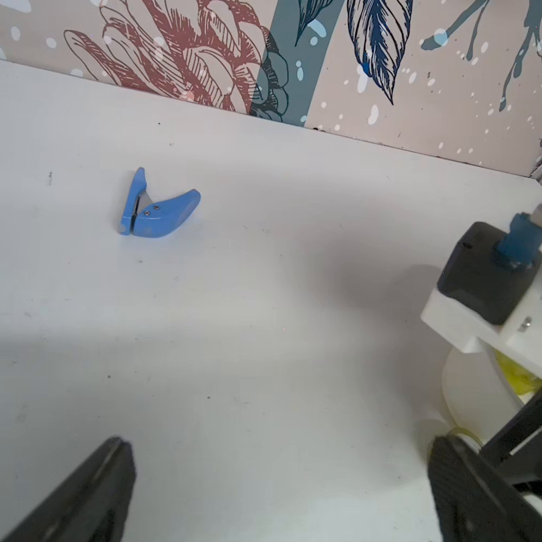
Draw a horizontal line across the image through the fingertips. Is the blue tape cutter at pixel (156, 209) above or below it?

above

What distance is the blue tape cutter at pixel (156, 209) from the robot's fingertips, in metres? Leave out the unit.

0.214

